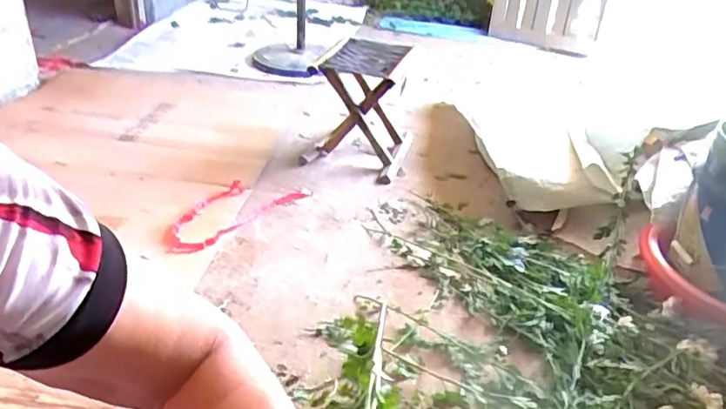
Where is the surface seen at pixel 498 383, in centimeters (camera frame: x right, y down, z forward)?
(24.2, 32.0, 103.1)

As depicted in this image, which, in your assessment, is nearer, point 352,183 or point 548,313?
point 548,313

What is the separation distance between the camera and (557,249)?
1247mm

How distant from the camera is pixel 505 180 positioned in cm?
138.4

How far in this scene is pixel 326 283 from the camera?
122.4 cm

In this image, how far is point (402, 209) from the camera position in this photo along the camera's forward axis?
1.460 metres

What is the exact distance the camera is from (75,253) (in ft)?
0.893

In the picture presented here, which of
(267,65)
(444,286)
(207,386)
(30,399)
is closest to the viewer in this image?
(207,386)

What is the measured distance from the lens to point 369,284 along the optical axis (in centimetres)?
121.7

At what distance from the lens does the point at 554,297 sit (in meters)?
1.144

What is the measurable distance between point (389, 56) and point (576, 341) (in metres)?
0.909

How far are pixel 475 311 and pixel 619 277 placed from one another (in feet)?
0.968

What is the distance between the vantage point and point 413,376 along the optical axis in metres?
1.021

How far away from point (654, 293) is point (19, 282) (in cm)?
115.0

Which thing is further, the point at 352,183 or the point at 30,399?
the point at 352,183

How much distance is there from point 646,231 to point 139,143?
4.586 feet

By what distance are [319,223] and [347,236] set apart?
0.083m

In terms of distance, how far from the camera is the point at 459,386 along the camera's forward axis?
999mm

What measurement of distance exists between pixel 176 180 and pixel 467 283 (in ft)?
2.807

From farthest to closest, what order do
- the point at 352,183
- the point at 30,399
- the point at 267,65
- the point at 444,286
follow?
1. the point at 267,65
2. the point at 352,183
3. the point at 444,286
4. the point at 30,399

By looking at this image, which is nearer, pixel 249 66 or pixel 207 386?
pixel 207 386

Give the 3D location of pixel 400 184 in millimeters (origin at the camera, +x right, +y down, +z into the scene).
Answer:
(102, -53, 1547)

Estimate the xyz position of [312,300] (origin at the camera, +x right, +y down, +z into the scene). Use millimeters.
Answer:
(-104, 201, 1203)
